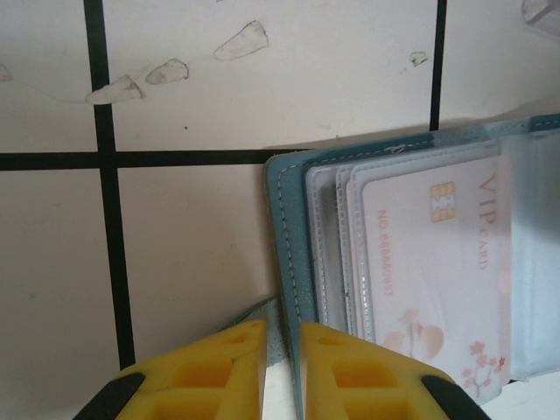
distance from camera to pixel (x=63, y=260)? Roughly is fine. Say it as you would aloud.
Eight centimetres.
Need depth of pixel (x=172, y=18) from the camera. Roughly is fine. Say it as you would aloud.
Eight centimetres.
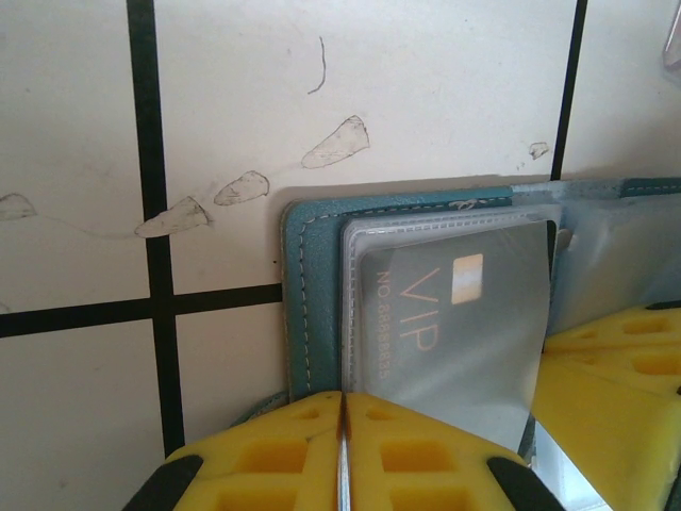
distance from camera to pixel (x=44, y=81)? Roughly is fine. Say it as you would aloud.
Six centimetres.
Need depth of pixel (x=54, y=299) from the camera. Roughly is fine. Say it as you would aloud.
Seven centimetres.
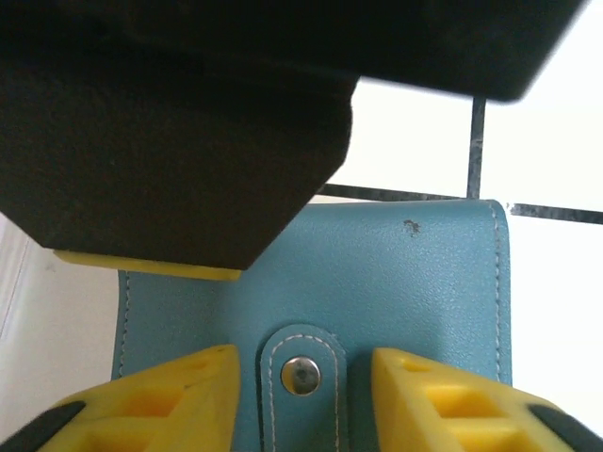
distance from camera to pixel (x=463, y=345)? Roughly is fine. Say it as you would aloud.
Nine centimetres.
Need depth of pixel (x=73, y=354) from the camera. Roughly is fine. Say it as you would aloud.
Twelve centimetres.
